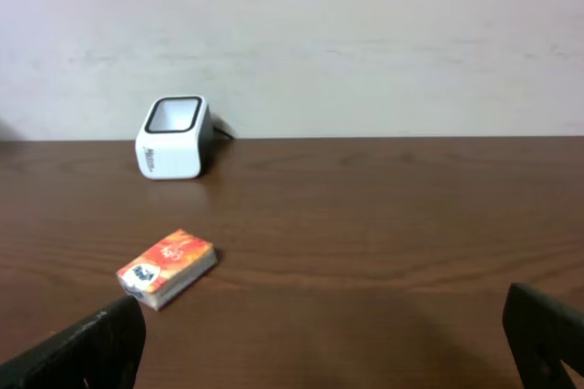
Is the statement 'the white boxy barcode scanner at x=174, y=135 is to the left of the gripper, as the camera sees it' false or true?
[A] true [B] false

[A] true

Does dragging the white boxy barcode scanner at x=174, y=135 leftward take it away from the middle of the image?
[A] no [B] yes

[B] yes

